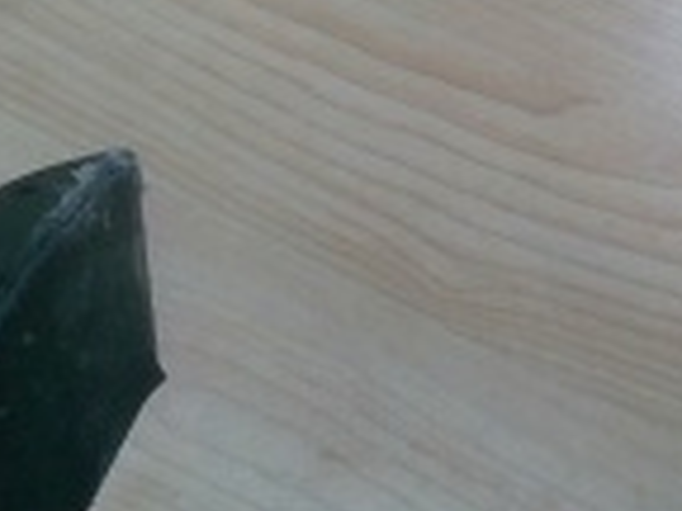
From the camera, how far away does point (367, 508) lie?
216mm

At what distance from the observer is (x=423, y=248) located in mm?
250

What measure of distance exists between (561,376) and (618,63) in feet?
0.334

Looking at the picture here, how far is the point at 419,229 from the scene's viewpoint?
0.829 feet

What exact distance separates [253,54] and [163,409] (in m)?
0.104

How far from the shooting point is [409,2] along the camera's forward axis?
295 millimetres

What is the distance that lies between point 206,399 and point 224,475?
0.018 m

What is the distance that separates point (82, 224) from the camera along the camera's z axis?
0.087 meters

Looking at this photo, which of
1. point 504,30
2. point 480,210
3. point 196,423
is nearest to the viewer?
point 196,423

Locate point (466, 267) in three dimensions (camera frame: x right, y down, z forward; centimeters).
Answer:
(3.1, 0.3, 24.7)

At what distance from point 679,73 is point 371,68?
88mm

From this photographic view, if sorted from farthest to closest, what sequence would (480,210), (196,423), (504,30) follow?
(504,30) → (480,210) → (196,423)

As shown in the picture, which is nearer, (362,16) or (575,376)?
(575,376)

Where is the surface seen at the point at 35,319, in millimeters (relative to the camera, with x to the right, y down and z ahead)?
(-22, 4, 79)

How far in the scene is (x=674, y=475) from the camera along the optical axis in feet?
0.720

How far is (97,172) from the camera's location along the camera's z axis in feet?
0.304

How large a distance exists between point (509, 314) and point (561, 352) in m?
0.015

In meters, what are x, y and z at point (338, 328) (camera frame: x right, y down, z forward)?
(0.001, 0.016, 0.238)

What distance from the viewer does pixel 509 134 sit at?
26.9cm

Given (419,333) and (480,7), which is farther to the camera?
(480,7)

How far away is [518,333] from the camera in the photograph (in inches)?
9.34

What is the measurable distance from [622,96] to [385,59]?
6.7cm

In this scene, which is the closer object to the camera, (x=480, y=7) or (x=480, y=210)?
(x=480, y=210)
